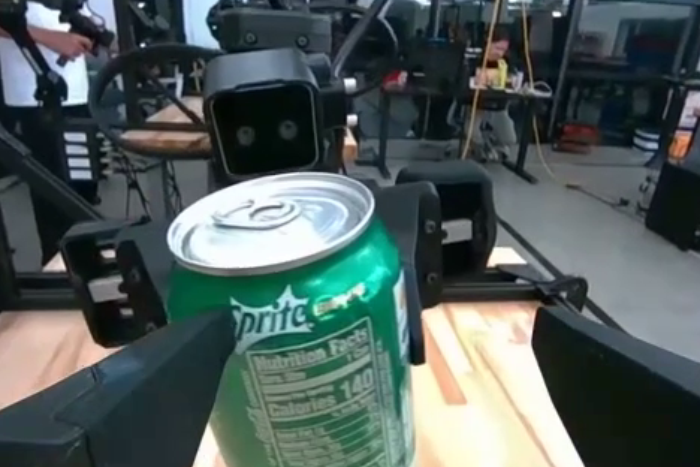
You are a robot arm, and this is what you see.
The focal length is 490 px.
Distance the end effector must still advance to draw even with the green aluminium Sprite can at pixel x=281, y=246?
1.1 cm

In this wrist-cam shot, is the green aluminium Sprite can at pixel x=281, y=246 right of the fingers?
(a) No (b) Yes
a

